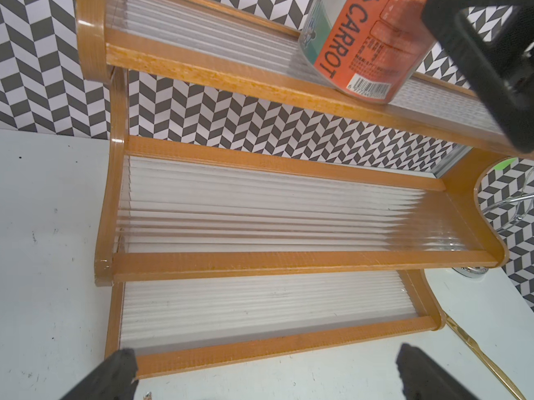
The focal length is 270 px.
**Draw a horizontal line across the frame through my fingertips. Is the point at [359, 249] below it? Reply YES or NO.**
NO.

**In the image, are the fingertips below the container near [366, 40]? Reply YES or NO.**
YES.

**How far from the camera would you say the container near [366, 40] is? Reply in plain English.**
The container near [366, 40] appears at a camera distance of 15.7 cm.

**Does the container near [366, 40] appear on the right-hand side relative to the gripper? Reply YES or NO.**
YES

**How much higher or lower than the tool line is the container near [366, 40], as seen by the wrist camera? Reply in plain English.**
For the arm to point straight at the container near [366, 40], its up/down shift in the gripper's own frame is 9.3 cm up.

